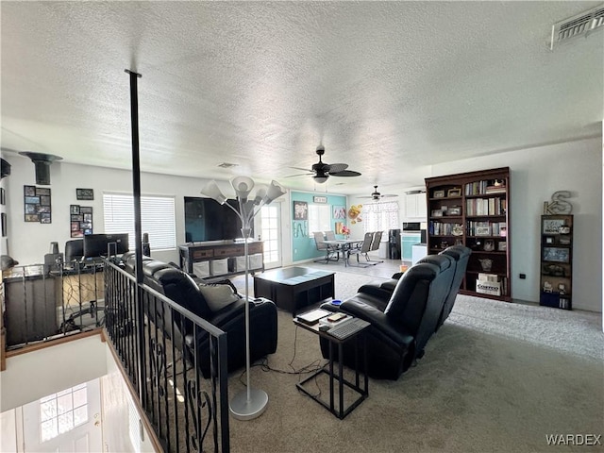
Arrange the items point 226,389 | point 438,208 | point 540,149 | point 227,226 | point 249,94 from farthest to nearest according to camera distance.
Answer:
1. point 227,226
2. point 438,208
3. point 540,149
4. point 249,94
5. point 226,389

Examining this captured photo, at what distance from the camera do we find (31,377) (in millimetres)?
2803

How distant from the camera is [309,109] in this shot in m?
2.47

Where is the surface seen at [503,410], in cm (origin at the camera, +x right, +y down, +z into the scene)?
(142, 129, 184)

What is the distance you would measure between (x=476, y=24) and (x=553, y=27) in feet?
1.53

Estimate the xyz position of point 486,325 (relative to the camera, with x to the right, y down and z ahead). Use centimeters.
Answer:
(228, 122, 324)

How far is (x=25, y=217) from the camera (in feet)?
13.0

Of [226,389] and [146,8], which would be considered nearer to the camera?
[226,389]

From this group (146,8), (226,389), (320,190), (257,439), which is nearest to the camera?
(226,389)

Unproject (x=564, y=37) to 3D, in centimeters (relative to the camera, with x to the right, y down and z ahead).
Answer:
(156, -112, 155)

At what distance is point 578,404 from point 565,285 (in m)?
2.64

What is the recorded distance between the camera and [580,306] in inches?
145

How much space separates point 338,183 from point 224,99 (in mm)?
5072

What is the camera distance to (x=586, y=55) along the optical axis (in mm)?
1741

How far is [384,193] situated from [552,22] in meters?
8.05

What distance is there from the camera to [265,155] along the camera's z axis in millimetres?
4070

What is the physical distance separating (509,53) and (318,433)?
8.98 feet

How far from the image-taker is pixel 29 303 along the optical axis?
3.04 metres

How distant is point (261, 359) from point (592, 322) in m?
4.02

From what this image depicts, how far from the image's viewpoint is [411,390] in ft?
6.75

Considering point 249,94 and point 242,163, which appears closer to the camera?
point 249,94

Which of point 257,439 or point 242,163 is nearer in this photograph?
point 257,439

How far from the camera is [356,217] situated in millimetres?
10133
